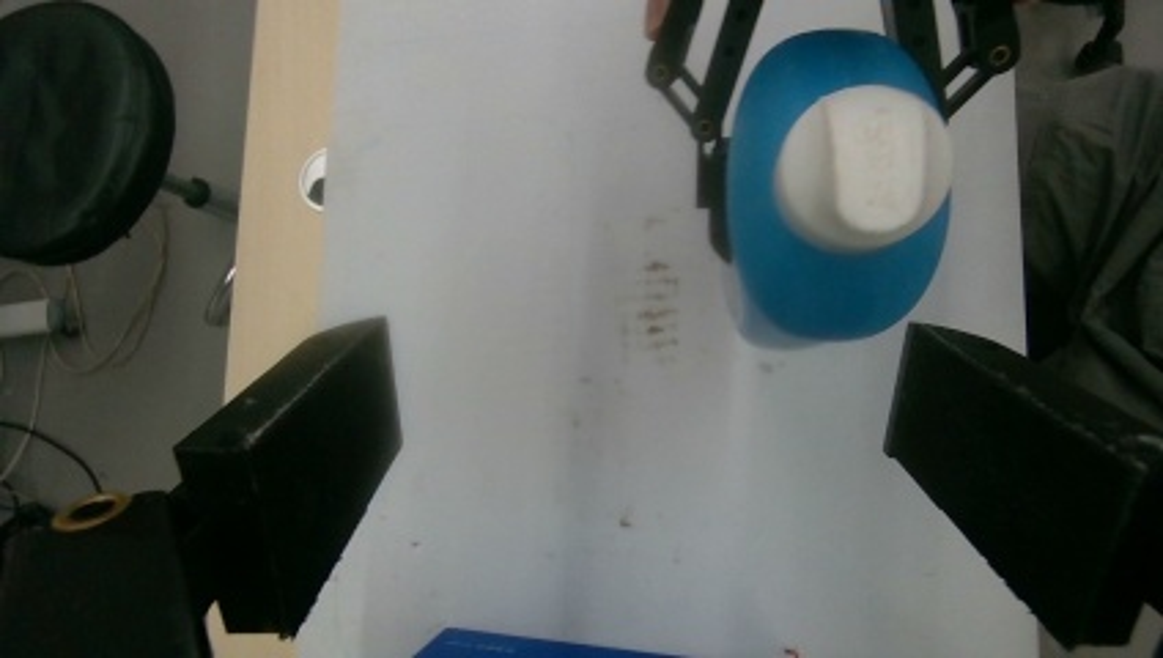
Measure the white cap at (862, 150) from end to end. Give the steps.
True size ≈ 3.2 cm
Edge pixels: (862, 86), (862, 250)
Size in the image = 250 - 86 = 164 px
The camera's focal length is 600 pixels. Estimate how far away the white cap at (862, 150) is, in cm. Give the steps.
Distance from the camera = focal length × true size / size in the image = 600 × 3.2 / 164 = 11.7 cm
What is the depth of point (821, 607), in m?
0.384
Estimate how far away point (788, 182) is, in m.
0.122
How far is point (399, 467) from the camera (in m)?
0.443
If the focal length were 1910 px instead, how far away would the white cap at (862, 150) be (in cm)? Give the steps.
Distance from the camera = focal length × true size / size in the image = 1910 × 3.2 / 164 = 37.3 cm
